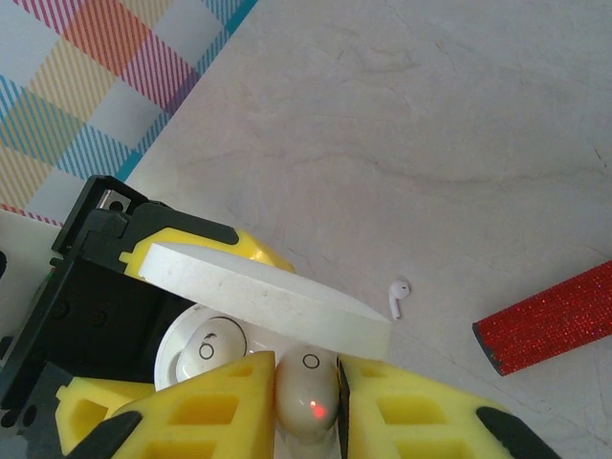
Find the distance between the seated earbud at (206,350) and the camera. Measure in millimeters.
About 98 millimetres.

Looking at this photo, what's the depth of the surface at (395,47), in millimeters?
About 416 millimetres.

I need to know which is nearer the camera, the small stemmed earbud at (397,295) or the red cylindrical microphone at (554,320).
The red cylindrical microphone.

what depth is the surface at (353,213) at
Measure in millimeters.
About 376 millimetres.

